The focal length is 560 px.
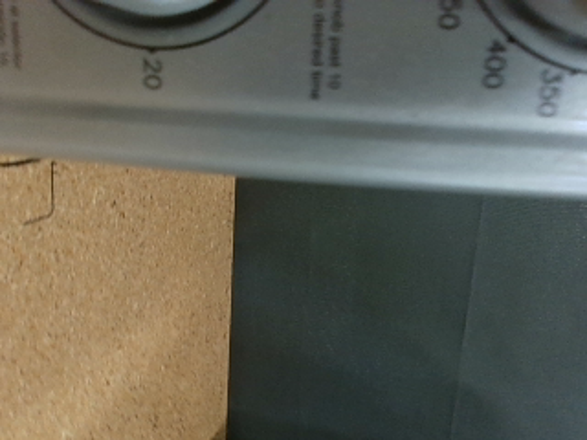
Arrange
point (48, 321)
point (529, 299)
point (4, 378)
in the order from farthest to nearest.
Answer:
point (529, 299) > point (48, 321) > point (4, 378)

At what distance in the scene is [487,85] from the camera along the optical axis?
75mm

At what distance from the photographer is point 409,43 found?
0.075 metres

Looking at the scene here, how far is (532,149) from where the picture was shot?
7.7 cm

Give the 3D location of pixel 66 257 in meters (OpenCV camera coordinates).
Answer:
(-0.105, 0.018, 0.253)

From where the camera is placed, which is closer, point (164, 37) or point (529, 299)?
point (164, 37)

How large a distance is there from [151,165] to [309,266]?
1.235ft

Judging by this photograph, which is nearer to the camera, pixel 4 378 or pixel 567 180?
pixel 567 180

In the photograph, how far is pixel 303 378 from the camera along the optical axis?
0.483m

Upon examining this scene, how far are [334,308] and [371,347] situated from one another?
43mm

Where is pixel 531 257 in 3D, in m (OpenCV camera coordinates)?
(0.165, 0.029, 0.407)

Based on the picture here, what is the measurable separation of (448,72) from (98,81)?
0.049m

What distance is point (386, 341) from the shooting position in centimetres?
45.4

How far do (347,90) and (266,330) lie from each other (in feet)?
1.385

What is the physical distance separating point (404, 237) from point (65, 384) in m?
0.260

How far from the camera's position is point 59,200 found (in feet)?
0.798

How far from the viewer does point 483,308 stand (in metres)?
0.426

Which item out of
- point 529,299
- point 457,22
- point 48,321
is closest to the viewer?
point 457,22

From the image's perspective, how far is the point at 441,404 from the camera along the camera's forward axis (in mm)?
455

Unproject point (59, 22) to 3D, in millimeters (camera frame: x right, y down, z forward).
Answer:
(-35, -28, 81)

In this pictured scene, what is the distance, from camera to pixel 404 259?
17.07 inches

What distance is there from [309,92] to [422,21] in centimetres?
1.8

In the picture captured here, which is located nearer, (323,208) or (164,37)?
(164,37)
